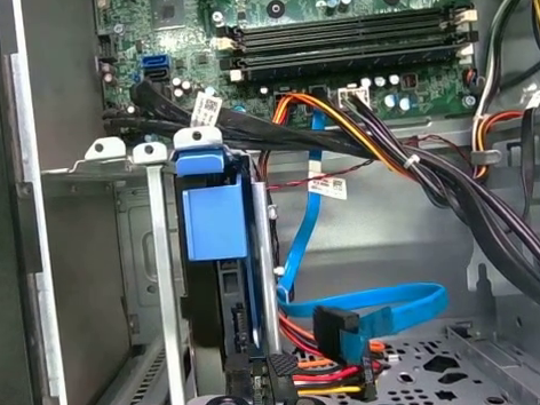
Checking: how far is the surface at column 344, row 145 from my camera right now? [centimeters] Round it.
26 centimeters.
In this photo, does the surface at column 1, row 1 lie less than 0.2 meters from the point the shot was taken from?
Yes.
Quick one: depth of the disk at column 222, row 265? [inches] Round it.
7 inches.
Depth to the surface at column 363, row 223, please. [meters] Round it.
0.33 meters.
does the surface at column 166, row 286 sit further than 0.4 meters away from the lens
No.
